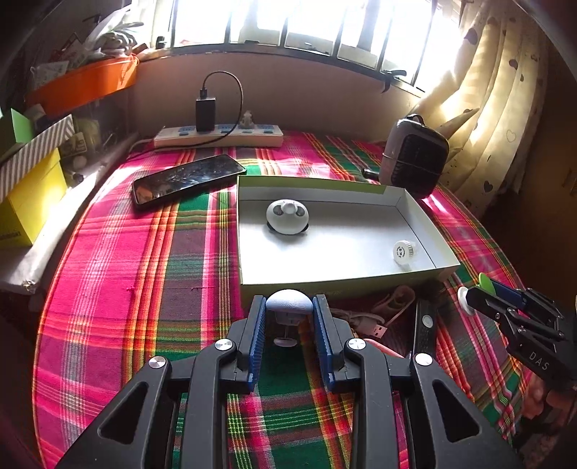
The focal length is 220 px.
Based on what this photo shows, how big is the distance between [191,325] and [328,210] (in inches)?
8.04

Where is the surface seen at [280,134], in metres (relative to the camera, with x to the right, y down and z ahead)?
(-0.016, -0.214, 0.393)

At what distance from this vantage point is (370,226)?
26.8cm

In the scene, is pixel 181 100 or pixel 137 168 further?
pixel 181 100

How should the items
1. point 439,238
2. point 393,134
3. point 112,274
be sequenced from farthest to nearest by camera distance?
point 393,134 > point 439,238 > point 112,274

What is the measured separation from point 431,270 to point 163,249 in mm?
265

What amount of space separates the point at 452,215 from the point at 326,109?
40.4 centimetres

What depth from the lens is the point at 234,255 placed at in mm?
205

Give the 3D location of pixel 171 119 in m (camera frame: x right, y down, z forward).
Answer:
(-0.298, -0.319, 0.442)

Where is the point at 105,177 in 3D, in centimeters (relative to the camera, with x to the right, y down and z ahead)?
(-34.0, -12.6, 29.5)

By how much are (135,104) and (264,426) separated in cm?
65.8

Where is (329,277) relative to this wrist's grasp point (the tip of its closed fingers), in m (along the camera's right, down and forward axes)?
(0.039, -0.004, 0.074)

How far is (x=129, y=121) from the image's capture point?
39.0cm

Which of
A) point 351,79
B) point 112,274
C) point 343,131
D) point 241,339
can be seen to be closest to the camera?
point 241,339

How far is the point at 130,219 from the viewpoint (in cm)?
21.4

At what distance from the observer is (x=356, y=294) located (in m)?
0.181

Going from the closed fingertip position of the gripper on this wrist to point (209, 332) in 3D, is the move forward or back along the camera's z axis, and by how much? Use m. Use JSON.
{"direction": "forward", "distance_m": 0.021}

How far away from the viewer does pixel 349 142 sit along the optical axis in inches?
20.51

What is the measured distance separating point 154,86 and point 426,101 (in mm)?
725

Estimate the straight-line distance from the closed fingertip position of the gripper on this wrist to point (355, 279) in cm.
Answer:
6.1

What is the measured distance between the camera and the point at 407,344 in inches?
6.53

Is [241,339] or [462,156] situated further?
[462,156]

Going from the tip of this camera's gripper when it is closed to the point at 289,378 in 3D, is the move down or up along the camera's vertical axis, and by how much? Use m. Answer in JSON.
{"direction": "down", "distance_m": 0.060}

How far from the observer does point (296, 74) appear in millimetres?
431

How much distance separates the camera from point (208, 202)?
0.832 feet

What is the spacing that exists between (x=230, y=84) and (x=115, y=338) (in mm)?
548

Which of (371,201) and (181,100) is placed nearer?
(371,201)
